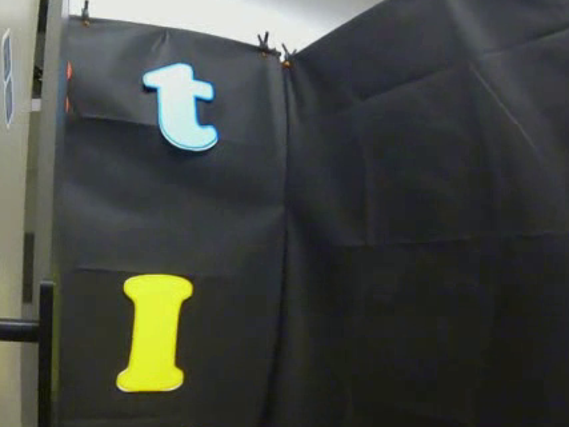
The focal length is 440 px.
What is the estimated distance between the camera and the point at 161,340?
86.4cm

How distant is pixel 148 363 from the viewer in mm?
842

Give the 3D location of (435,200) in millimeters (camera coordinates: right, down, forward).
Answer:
(281, -31, 738)

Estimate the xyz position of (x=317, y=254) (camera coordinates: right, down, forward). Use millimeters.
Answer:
(77, 97, 944)

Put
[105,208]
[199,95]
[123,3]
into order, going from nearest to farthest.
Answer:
1. [105,208]
2. [199,95]
3. [123,3]

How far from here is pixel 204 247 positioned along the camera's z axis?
944 millimetres

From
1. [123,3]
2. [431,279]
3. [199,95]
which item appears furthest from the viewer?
[123,3]

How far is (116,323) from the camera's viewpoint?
81.9 cm

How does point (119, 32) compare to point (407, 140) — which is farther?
point (119, 32)

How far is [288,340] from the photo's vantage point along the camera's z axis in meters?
0.96

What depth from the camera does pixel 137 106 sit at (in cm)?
93.5

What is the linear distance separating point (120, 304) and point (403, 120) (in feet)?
2.40

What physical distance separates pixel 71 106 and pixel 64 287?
473 millimetres

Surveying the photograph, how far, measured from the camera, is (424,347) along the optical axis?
68.2cm

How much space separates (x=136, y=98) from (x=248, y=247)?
478 mm

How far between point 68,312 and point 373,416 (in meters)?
0.67

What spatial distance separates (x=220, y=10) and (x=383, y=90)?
0.82m

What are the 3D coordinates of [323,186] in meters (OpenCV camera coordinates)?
(0.092, -0.069, 0.976)

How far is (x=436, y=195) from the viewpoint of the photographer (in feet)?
2.42

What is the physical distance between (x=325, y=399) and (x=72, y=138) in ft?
2.75

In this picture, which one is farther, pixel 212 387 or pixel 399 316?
pixel 212 387

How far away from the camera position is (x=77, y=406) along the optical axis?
0.75 meters

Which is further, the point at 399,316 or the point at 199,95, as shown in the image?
the point at 199,95
